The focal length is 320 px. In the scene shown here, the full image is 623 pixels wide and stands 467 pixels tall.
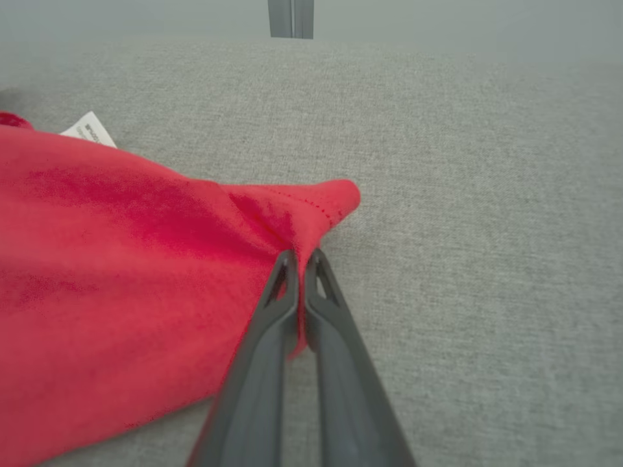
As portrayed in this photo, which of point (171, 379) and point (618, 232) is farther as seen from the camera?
point (618, 232)

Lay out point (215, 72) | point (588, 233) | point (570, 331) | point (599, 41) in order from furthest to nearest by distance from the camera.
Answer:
1. point (599, 41)
2. point (215, 72)
3. point (588, 233)
4. point (570, 331)

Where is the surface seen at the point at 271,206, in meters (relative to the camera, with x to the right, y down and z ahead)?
(-0.015, -0.010, 0.117)

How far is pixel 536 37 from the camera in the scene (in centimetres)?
50.5

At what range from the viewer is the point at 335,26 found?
1.736 ft

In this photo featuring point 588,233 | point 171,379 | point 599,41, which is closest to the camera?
point 171,379

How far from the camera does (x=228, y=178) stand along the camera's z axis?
0.155m

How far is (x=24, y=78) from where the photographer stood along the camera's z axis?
21.6cm

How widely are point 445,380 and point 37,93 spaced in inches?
11.46

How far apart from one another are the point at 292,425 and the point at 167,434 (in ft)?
0.127

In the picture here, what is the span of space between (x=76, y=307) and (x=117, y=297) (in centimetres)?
1.4

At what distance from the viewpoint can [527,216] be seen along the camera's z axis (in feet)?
0.489

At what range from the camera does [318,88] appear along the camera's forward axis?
20.7 centimetres

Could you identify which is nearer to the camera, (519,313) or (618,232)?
(519,313)

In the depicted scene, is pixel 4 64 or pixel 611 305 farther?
pixel 4 64

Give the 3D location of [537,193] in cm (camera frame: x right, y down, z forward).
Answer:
(10.7, -1.9, 15.8)

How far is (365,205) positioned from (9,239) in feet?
0.480

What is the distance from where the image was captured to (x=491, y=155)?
173mm

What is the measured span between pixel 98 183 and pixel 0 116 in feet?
0.304

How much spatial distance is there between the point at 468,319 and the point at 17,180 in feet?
0.612

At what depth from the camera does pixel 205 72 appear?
0.720ft

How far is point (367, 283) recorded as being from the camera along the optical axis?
0.125m

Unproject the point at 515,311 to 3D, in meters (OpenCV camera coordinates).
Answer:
(0.074, 0.029, 0.122)
